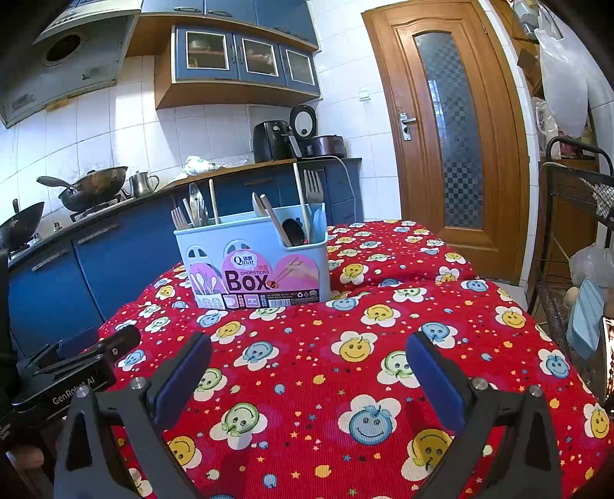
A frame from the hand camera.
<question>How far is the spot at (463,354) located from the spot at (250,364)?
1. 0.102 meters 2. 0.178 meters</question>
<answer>2</answer>
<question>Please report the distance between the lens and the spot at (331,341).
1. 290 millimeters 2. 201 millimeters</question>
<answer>2</answer>
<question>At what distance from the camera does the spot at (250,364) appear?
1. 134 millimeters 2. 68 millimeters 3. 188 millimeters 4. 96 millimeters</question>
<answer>3</answer>
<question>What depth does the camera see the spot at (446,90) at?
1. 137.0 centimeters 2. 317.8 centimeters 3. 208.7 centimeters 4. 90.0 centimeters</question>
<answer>4</answer>
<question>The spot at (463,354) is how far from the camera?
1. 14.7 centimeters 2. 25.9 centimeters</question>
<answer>1</answer>
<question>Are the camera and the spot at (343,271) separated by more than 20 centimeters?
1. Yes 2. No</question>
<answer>1</answer>
